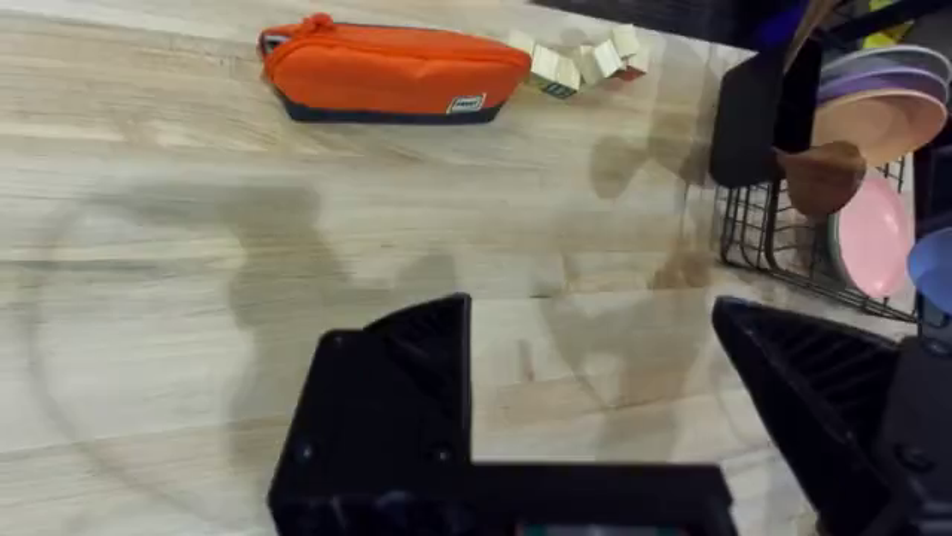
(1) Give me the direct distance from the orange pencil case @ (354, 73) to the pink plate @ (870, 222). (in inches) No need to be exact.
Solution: 31 in
